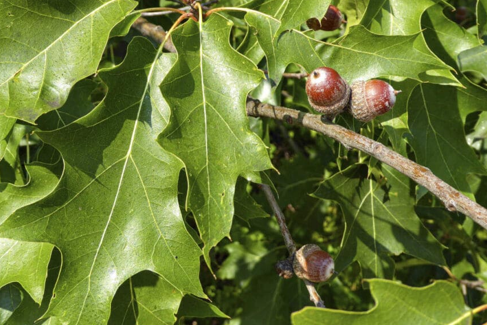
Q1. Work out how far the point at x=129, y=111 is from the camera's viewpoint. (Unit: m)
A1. 0.409 m

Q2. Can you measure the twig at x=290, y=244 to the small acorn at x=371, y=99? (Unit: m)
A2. 0.099 m

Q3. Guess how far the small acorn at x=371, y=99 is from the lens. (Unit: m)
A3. 0.379 m

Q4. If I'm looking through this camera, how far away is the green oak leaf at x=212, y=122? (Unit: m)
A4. 0.387 m

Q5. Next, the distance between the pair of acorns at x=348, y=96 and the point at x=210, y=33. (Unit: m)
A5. 0.079 m

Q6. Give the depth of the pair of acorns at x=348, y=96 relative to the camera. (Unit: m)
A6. 0.386 m

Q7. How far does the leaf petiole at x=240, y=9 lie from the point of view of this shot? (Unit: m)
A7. 0.433 m

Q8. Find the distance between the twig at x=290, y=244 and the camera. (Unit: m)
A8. 0.430 m

